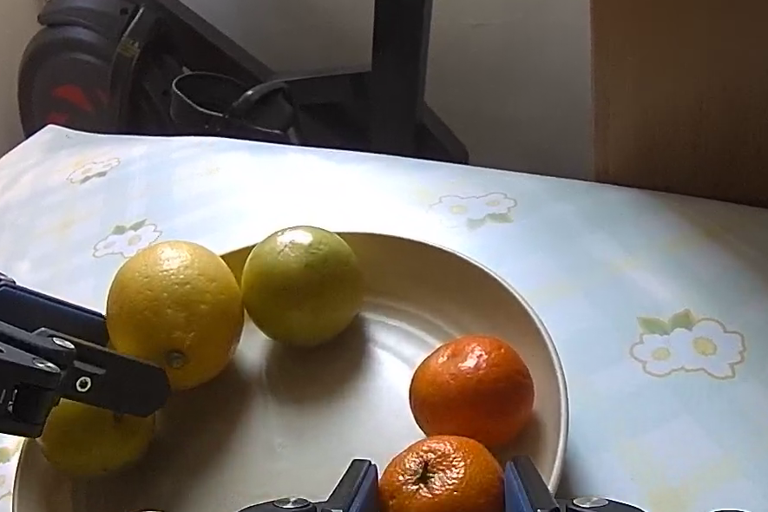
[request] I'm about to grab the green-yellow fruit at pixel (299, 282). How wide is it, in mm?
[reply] 47 mm
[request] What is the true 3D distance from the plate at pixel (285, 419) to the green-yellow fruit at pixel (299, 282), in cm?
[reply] 5.1 cm
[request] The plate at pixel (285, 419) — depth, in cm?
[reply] 23.3 cm
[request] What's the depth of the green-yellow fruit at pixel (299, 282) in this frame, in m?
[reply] 0.238 m
